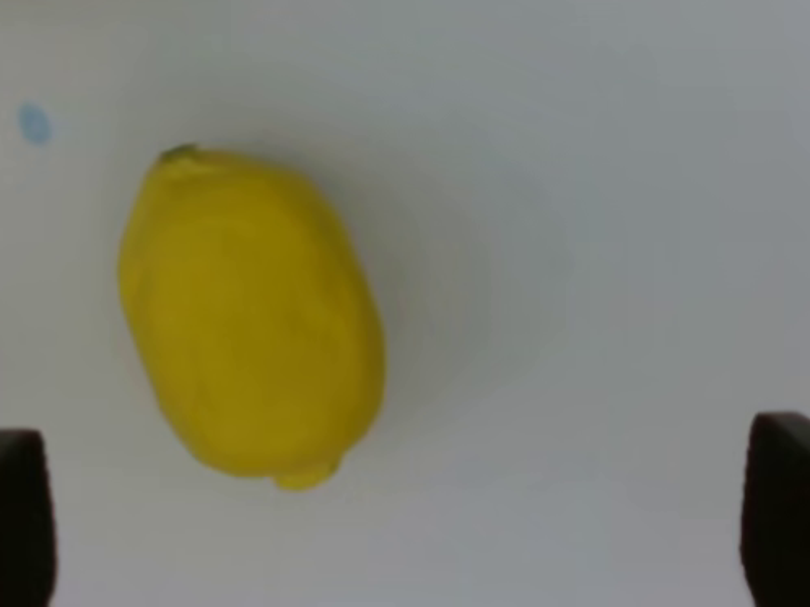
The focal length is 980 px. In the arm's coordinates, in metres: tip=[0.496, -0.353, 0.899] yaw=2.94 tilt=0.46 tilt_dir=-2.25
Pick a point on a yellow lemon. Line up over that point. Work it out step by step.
Yellow lemon: pixel (251, 316)
Where the gripper would land: (280, 365)
Error right in the picture ≈ -0.006 m
Error up in the picture ≈ 0.011 m
Picture right, in the arm's axes = (cos(yaw), sin(yaw)) = (cos(2.94), sin(2.94)) = (-0.980, 0.200)
Picture up, in the arm's axes = (-sin(yaw), cos(yaw)) = (-0.200, -0.980)
Move = error right * picture right + error up * picture up = -0.006 * (-0.980, 0.200) + 0.011 * (-0.200, -0.980) = (0.004, -0.012) m
Target = tip + move = (0.496, -0.353) + (0.004, -0.012) = (0.500, -0.365) m
Length of the move = sqrt(0.004^2 + (-0.012)^2) = 0.013 m
Lined up before the move (within 0.02 m)? 0.013 < 0.02, so yes
